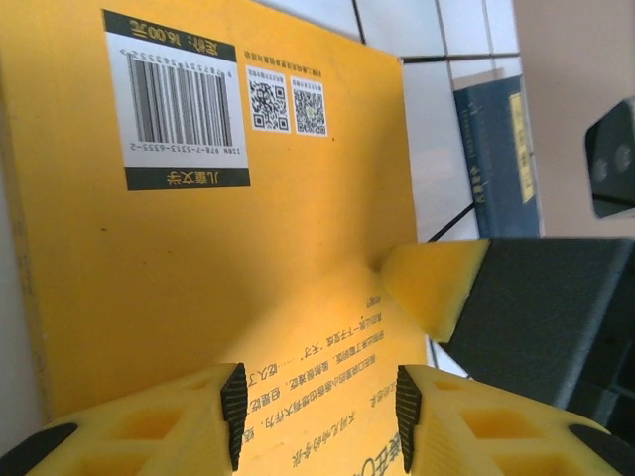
From the lens, the point at (582,72) is about 41.5 cm away.
The scene depth at the point at (493,402) is 7.2 cm.
The estimated distance from the point at (379,219) to the point at (500,302) is 5.9 cm.
The z-distance from the camera to the point at (379,219) is 15.6 cm.
Relative to the camera, the point at (629,203) is deeper than the point at (134,24) by 6.2 cm.
In camera coordinates, the point at (169,193) has a depth of 9.0 cm.
Measured point to point, the point at (582,72) and the point at (629,203) are 35.1 cm apart.
